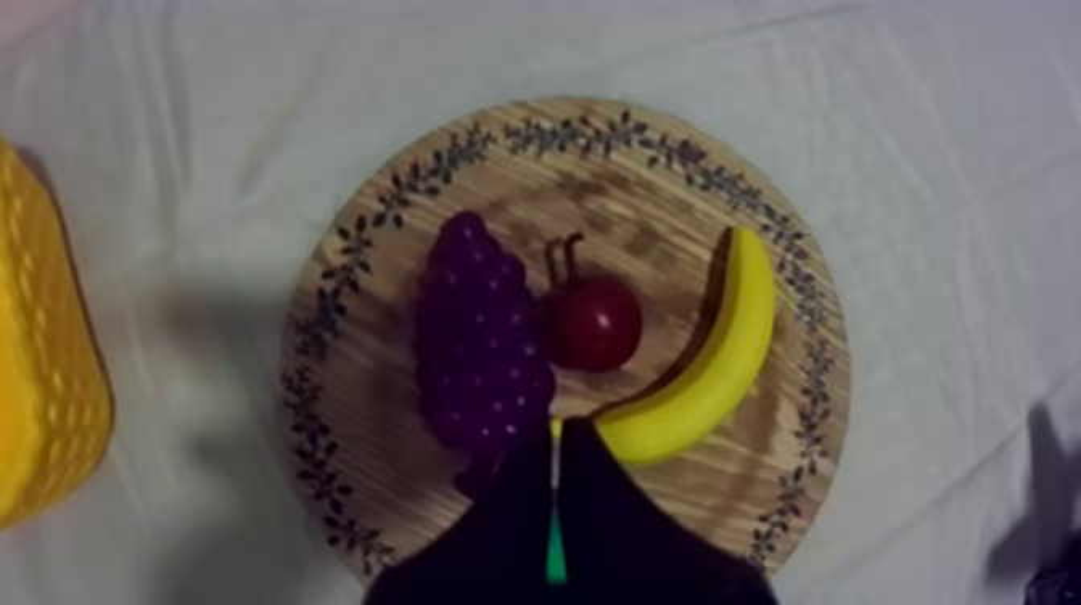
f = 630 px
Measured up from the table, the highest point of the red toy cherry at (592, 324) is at 5 cm.
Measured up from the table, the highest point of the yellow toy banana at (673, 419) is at 4 cm.
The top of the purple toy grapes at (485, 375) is 5 cm above the table.
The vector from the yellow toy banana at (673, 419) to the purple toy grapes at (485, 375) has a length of 10 cm.
